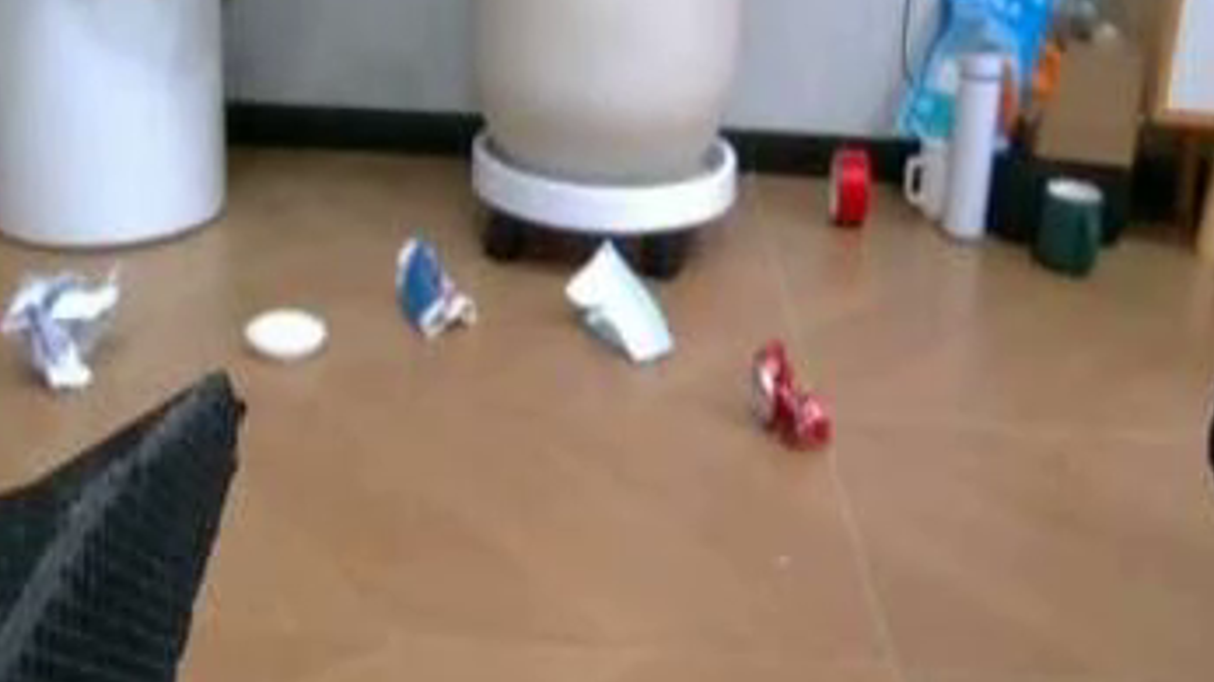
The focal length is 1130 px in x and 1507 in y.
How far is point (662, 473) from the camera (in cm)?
115.6
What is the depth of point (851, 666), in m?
0.917
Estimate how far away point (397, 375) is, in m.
1.309
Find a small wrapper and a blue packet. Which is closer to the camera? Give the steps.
Small wrapper: pixel (57, 309), depth ~ 124.6 cm
Blue packet: pixel (1005, 12), depth ~ 185.4 cm
Compare the depths: 124.6 < 185.4
Closer to the camera: small wrapper
